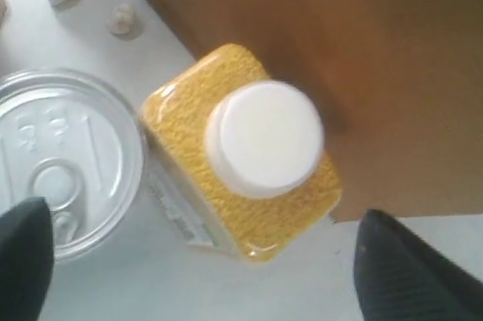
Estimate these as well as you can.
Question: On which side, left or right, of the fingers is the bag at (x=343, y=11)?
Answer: Right

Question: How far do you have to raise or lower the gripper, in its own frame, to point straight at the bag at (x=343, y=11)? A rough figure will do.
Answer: Up 4 cm

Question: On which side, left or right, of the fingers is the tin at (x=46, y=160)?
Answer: Left

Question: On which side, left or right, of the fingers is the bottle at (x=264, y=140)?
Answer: Right

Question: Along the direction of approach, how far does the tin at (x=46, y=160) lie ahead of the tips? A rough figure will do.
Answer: 8 cm

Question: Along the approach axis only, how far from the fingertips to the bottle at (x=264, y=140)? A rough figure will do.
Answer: 6 cm

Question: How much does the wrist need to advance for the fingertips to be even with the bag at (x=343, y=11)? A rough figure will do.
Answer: 9 cm

